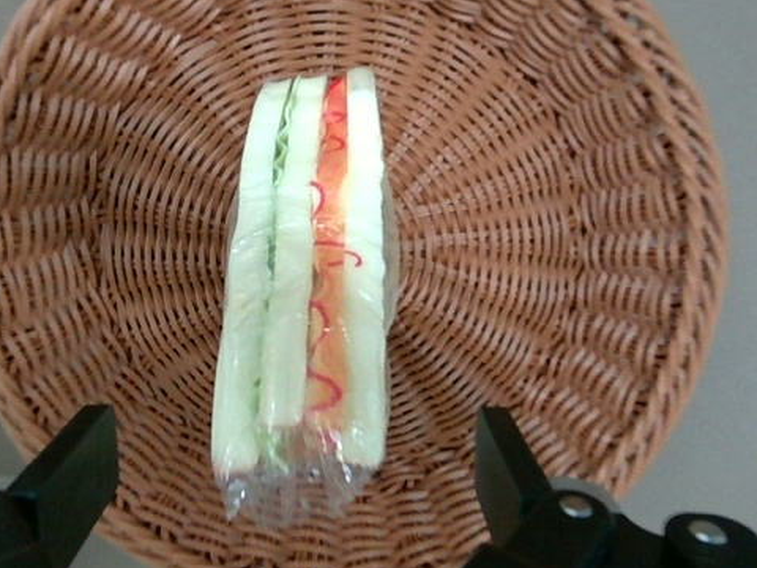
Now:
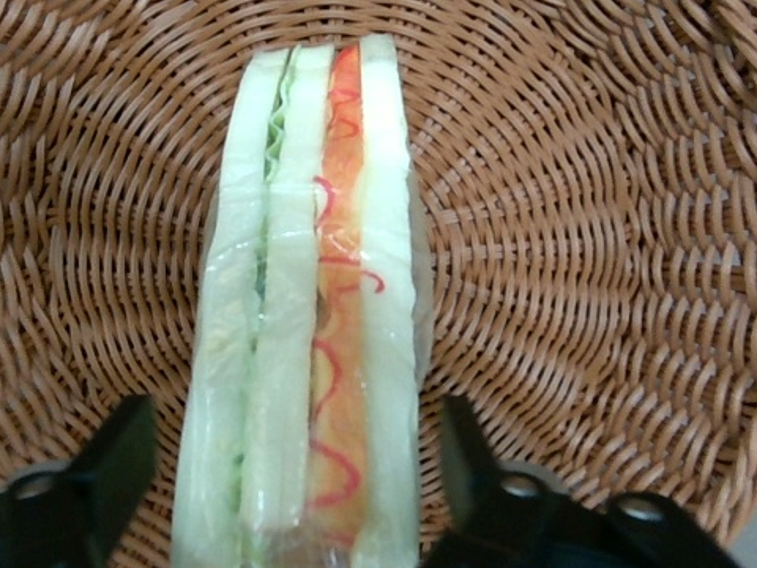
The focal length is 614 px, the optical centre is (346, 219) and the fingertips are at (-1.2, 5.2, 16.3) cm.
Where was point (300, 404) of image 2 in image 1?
[300, 343]
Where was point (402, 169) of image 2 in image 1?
[377, 175]
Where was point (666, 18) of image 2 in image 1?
[588, 51]
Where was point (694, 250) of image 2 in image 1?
[621, 235]
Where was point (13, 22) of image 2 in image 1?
[76, 64]
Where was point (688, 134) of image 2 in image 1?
[612, 142]
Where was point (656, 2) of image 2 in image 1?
[580, 39]
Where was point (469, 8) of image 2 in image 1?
[436, 42]
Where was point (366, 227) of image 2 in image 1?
[349, 219]
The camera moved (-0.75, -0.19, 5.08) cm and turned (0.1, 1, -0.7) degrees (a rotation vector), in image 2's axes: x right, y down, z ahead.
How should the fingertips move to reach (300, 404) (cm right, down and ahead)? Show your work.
Match in image 1: (300, 343)
Lens distortion: small
Without the rotation = (300, 343) rotated by (-0.1, -1, 0.7) degrees = (288, 344)
Disparity in y = 344 - 404 = -60 px
Pixels from centre = 344 - 219 = 125 px
Depth = (focal length * move down - pixels from centre * move ahead) / disparity = (614 * (-0.19) - 125 * 5.08) / (-60) = (-116.66 - 635) / (-60) = -751.66 / (-60) = 12.5 cm
Right of the camera = (x - centre x) * depth / focal length = (300 - 346) * 12.5 / 614 = -0.9 cm
Down from the camera = (y - centre y) * depth / focal length = (404 - 219) * 12.5 / 614 = 3.8 cm
Offset = (right, down, depth) - fingertips = (-0.9, 3.8, 12.5) - (-1.2, 5.2, 16.3) = (0.3, -1.4, -3.8) cm
Between the fingers? no
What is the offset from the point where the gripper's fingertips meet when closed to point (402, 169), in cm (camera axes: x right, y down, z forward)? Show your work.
Match in image 1: (377, 175)
Lens distortion: small
Without the rotation = (377, 175) rotated by (-0.1, -1, 0.7) degrees = (367, 176)
Disparity in x = 367 - 402 = -35 px
Pixels from centre = 367 - 346 = 21 px
Depth = (focal length * move right - pixels from centre * move ahead) / disparity = (614 * (-0.75) - 21 * 5.08) / (-35) = (-460.5 - 106.68) / (-35) = -567.18 / (-35) = 16.2 cm
Right of the camera = (x - centre x) * depth / focal length = (402 - 346) * 16.2 / 614 = 1.5 cm
Down from the camera = (y - centre y) * depth / focal length = (169 - 219) * 16.2 / 614 = -1.3 cm
Offset = (right, down, depth) - fingertips = (1.5, -1.3, 16.2) - (-1.2, 5.2, 16.3) = (2.7, -6.5, -0.1) cm
Between the fingers? no
